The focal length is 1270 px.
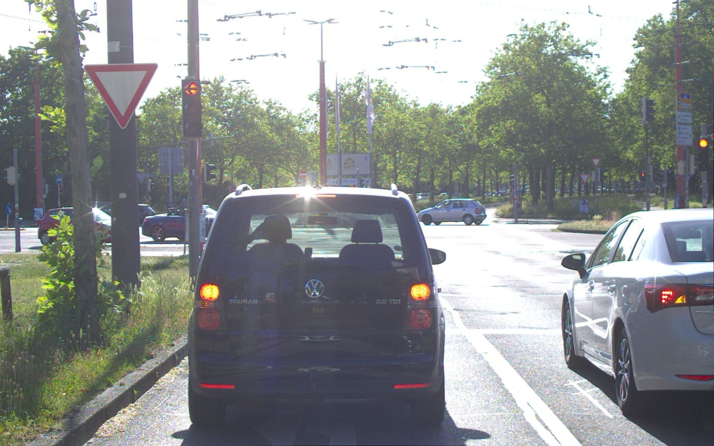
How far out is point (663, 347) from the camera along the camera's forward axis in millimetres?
8358

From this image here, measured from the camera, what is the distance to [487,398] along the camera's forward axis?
32.9 feet

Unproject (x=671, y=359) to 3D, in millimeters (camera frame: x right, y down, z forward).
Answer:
(2057, 909, 8265)

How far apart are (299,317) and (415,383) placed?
835 mm

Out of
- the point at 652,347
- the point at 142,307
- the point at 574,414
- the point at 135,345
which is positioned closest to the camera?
the point at 652,347

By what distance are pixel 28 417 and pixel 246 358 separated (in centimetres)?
141

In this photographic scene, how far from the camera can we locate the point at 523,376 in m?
11.2

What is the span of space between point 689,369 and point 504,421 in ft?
4.05

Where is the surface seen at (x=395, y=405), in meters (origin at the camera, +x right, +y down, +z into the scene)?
(0.27, 1.24, 8.51)

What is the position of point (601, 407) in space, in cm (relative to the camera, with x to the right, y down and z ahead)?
(183, 140, 945)

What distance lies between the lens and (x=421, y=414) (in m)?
8.60

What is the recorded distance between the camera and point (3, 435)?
756cm

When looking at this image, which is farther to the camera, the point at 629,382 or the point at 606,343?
the point at 606,343

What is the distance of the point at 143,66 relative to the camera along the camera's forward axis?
14527 mm

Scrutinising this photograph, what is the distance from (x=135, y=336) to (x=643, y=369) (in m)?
5.70

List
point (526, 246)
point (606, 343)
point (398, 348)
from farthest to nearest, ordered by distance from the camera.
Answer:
point (526, 246) → point (606, 343) → point (398, 348)

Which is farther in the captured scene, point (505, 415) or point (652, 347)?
point (505, 415)

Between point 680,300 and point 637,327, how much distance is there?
0.57m

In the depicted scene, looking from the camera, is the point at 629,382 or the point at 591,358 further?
the point at 591,358

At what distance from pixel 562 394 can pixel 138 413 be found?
133 inches

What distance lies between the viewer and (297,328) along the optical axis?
8.06 m

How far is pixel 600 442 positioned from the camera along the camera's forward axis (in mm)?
8148

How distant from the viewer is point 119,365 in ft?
34.1
